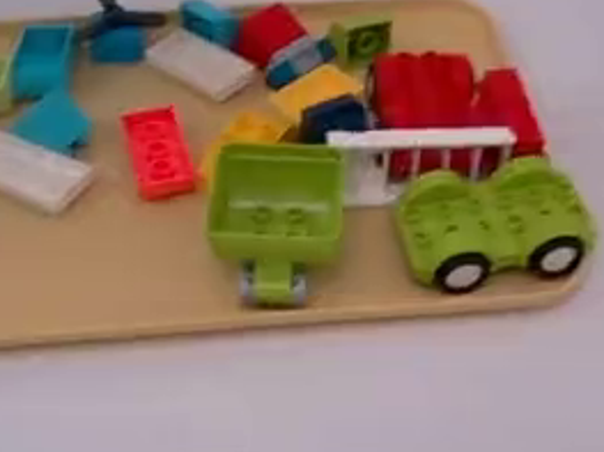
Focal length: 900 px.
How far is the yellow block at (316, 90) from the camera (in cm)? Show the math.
True span ≈ 5.0 cm
Opposite edges: (276, 107), (353, 76)
Span in the image = √((353 − 276)² + (107 − 76)²) = 83 px
Distance = focal length × true span / span in the image = 900 × 5.0 / 83 = 54.2 cm
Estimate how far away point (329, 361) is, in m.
0.423
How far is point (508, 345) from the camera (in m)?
0.430
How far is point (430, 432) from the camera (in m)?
0.397
